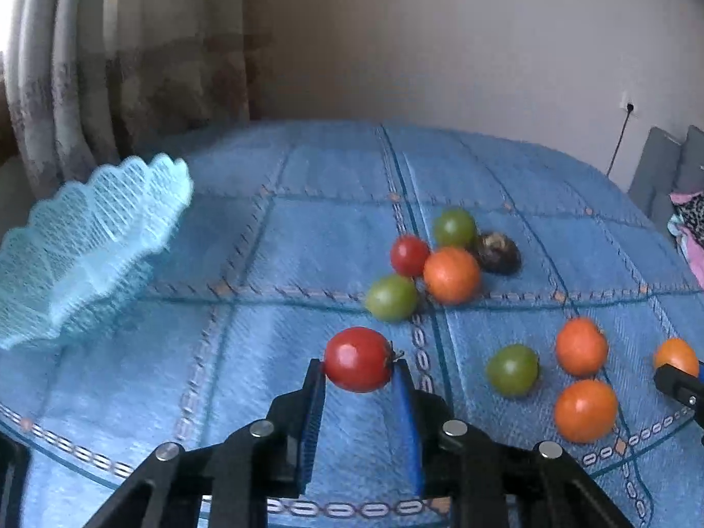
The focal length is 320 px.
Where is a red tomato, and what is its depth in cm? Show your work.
Position in the image: (357, 356)
Endpoints: (324, 359), (392, 359)
Apparent size = 392 - 324 = 68 px
Real size ≈ 2.6 cm
Distance from the camera = focal length · real size / apparent size = 320 · 2.6 / 68 = 12.2 cm
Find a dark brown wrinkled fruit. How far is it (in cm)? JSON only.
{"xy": [497, 254], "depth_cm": 22.0}
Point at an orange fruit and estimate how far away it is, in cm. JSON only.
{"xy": [585, 409], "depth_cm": 12.2}
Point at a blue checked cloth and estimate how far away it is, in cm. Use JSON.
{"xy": [292, 221], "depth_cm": 25.7}
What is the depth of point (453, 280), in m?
0.189
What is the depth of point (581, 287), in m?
0.225
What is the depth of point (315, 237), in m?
0.244
